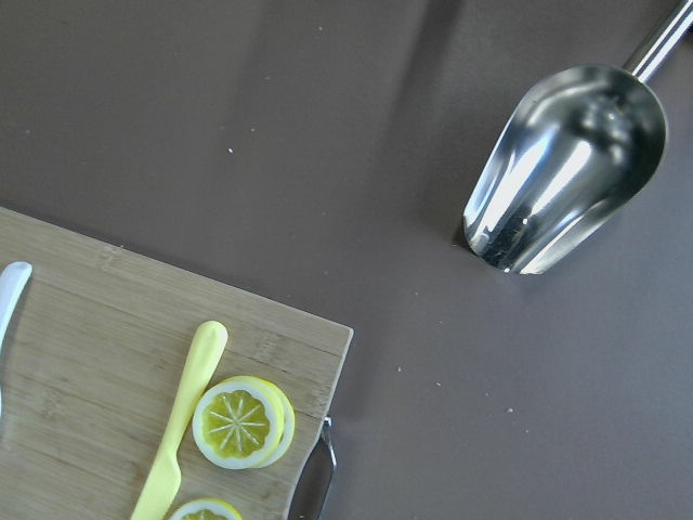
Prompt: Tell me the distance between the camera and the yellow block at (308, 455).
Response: Yellow block not found

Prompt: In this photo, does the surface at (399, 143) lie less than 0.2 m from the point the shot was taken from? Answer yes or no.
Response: No

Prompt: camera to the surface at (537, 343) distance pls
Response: 0.353 m

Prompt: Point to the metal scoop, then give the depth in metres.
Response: (563, 161), 0.342 m

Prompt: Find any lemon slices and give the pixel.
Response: (239, 420)

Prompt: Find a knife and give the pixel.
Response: (179, 423)

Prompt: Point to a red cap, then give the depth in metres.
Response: No red cap in this image

